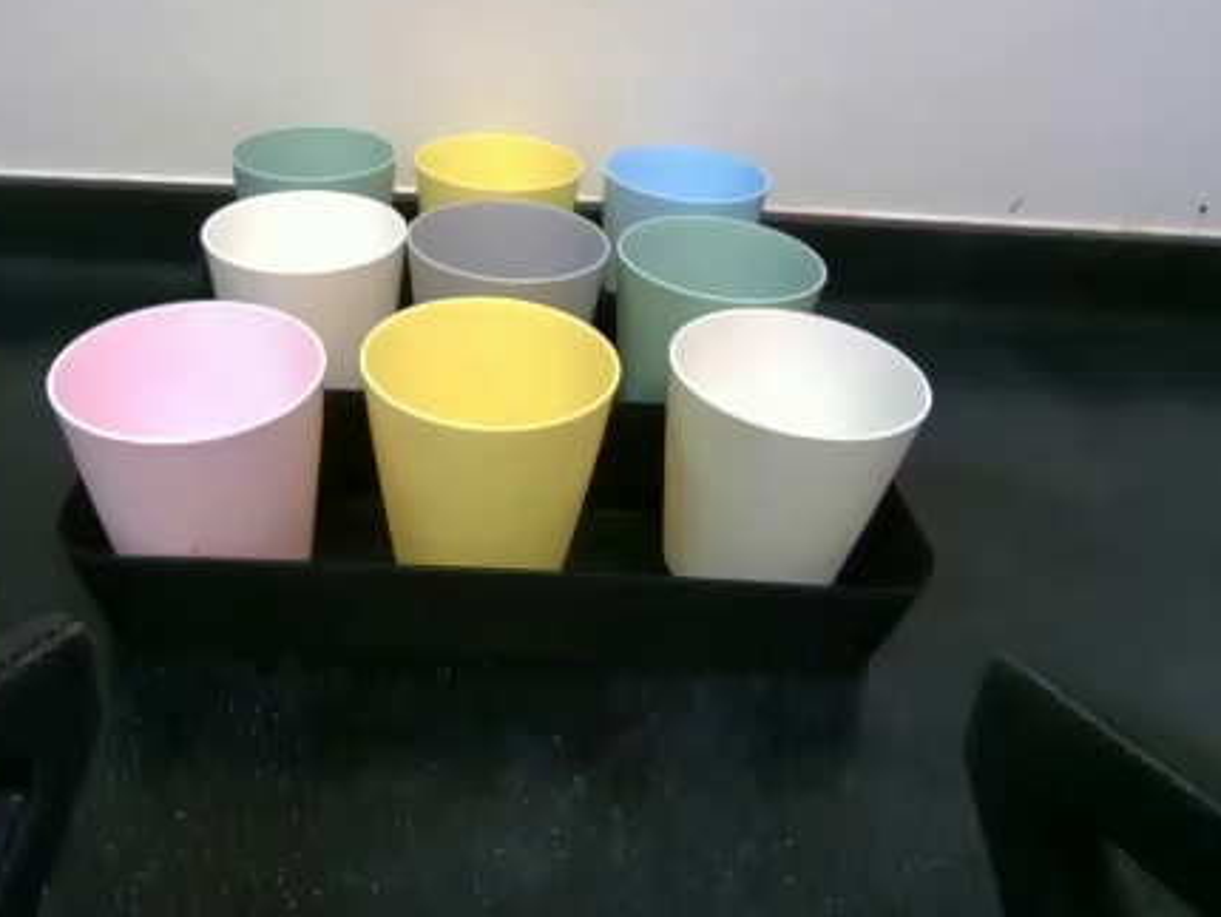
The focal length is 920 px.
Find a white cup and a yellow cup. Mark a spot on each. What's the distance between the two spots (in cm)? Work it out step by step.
White cup: at (799, 393), depth ≈ 33.1 cm
Yellow cup: at (495, 489), depth ≈ 26.0 cm
Offset in the image plane ≈ 11.4 cm
Depth offset = 33.1 - 26.0 = 7.1 cm
Total distance = √(offset in the image plane² + depth offset²) = √(11.4² + 7.1²) = 13.4 cm
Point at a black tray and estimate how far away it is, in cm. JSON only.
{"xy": [345, 603], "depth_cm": 27.9}
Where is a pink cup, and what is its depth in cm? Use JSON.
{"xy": [185, 381], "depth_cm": 30.0}
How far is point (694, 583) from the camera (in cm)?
27.6
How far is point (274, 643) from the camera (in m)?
0.293
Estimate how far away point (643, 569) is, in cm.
33.3
